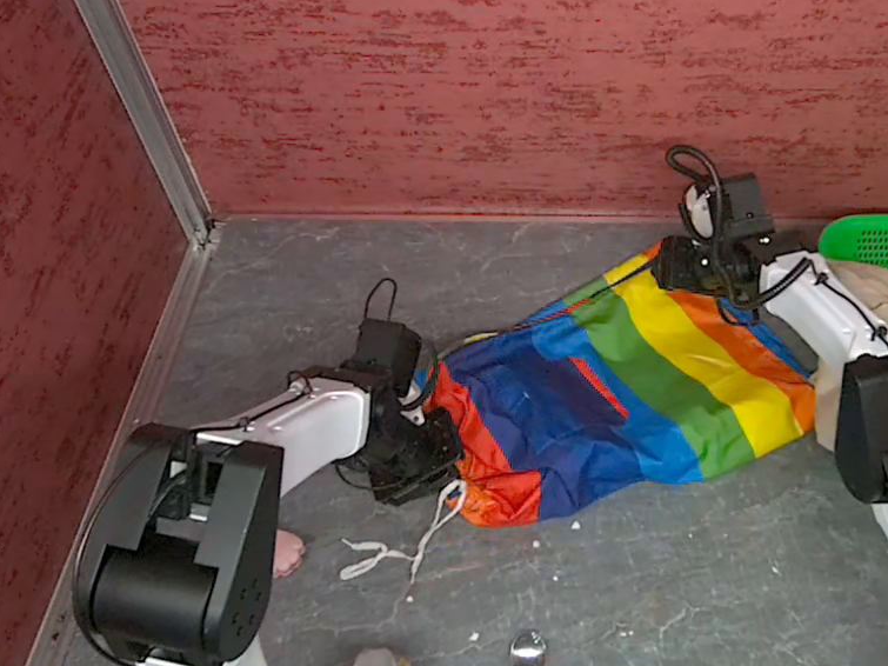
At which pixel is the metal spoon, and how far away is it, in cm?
(531, 651), 84.2 cm
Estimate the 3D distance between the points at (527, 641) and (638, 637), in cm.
11.3
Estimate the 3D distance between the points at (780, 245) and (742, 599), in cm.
37.2
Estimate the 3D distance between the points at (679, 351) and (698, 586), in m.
0.30
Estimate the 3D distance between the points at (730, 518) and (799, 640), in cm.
14.4
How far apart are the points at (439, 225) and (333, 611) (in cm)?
56.7
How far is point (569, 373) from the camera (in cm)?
105.6
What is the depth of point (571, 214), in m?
1.29
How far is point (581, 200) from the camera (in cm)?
125.0
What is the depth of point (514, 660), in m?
0.84
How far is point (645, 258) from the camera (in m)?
1.18
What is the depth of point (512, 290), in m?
1.17
